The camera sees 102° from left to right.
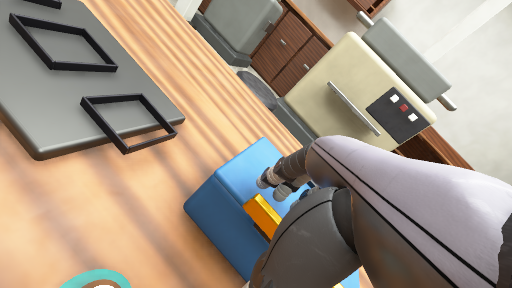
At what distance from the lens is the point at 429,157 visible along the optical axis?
3688 mm

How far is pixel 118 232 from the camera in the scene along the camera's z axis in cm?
17.8

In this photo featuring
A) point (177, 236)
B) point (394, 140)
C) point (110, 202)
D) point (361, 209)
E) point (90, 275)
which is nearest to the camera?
point (361, 209)

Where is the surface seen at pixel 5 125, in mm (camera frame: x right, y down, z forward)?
(-206, -15, 172)

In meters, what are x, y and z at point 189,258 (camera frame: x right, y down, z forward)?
(-0.065, 0.111, 0.203)

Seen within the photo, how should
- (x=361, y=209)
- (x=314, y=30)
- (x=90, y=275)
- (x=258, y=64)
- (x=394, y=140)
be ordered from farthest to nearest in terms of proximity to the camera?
1. (x=258, y=64)
2. (x=314, y=30)
3. (x=394, y=140)
4. (x=90, y=275)
5. (x=361, y=209)

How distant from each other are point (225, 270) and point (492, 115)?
17.540 feet

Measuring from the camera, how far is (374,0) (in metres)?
3.388

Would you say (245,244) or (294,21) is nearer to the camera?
(245,244)

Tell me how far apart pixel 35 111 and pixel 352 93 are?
9.517 ft

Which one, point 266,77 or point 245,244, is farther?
point 266,77

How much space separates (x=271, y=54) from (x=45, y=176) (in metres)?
4.074

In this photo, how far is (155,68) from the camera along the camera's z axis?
37.7cm

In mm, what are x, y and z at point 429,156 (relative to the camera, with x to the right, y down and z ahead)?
(3055, 220, 3684)

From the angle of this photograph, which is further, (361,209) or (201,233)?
(201,233)

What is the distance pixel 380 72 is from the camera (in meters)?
2.476

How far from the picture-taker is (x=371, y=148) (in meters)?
0.086

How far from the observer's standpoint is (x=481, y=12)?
250.0 centimetres

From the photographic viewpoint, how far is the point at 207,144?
337 millimetres

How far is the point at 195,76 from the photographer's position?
1.521 ft

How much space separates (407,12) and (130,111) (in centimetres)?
493.2

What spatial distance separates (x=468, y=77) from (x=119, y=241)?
520.9 cm

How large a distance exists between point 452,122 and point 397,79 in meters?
2.398
